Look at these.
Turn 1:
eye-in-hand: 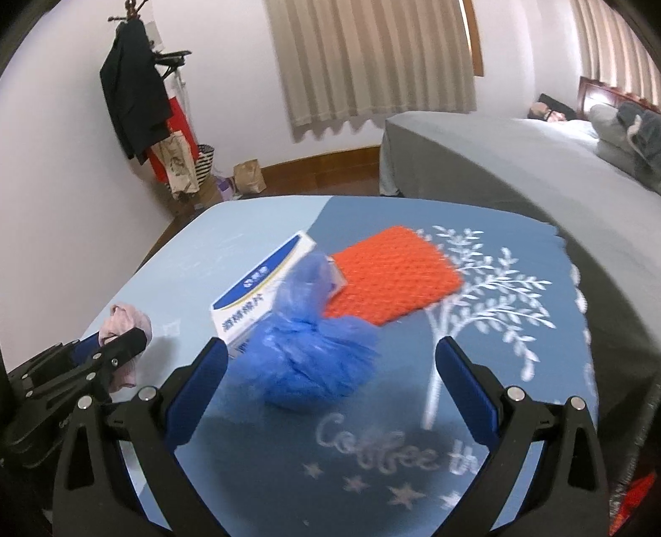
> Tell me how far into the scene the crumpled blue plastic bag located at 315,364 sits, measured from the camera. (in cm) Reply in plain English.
About 12.8 cm.
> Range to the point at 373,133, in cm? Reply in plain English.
The camera is 182.8 cm from the point at 373,133.
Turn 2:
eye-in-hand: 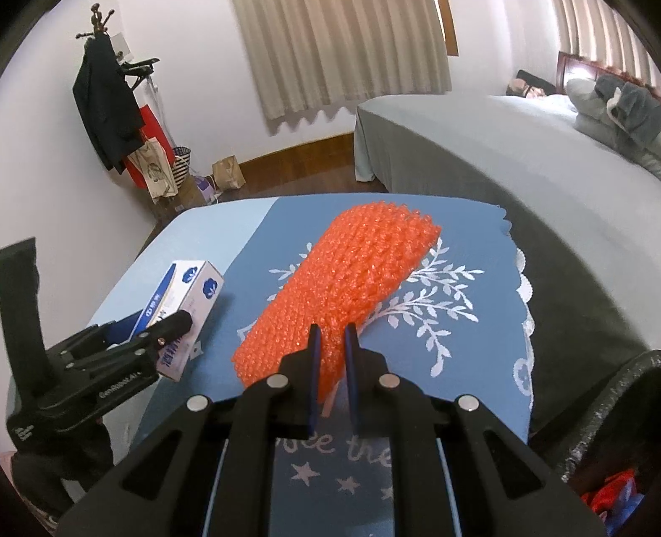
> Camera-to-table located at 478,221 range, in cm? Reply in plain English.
It's roughly 26.6 cm from the lens.
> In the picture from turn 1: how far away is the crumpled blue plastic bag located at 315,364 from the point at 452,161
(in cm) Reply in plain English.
I get 87.2 cm.
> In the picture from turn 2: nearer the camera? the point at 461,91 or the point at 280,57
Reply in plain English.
The point at 280,57, by the look of it.
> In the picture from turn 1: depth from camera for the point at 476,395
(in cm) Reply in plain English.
Somewhere near 6.9 cm.
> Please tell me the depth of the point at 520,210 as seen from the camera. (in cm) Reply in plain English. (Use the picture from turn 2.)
Somewhere near 39.7 cm.
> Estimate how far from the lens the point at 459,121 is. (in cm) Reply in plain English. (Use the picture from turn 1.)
99.3 cm.
